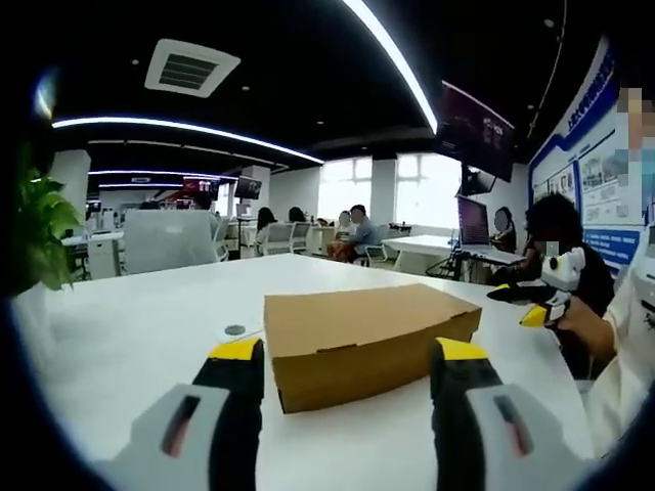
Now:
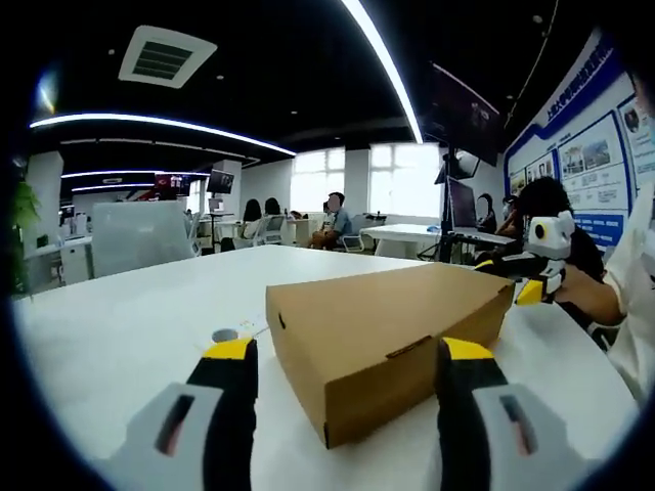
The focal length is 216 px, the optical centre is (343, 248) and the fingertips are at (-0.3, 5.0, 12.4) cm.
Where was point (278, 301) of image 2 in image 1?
[271, 307]
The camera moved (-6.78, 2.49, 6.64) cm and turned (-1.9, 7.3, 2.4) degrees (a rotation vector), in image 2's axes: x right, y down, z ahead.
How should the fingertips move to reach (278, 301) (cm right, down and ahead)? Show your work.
Match in image 1: (271, 307)
Lens distortion: too large to triangulate
Depth by eye: about 18.8 cm
Right of the camera: about -5.9 cm
Down from the camera: about 4.9 cm
From the fingertips = (right, down, depth) - fingertips = (-5.9, 4.9, 18.8) - (-0.3, 5.0, 12.4) = (-5.6, -0.1, 6.4) cm
Would closing now pinch that exact spot? no
